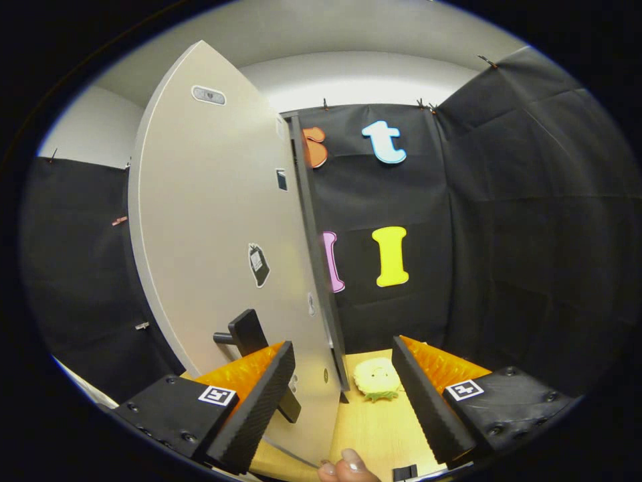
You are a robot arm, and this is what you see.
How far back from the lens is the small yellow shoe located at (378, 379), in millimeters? 515 mm.
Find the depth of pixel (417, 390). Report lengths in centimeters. 7.6 cm.
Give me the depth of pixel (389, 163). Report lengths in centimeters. 87.3 cm.
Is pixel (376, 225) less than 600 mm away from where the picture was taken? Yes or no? No.
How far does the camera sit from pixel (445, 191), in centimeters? 85.3 cm.
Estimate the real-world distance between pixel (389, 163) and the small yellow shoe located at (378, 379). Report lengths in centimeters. 95.2 cm.
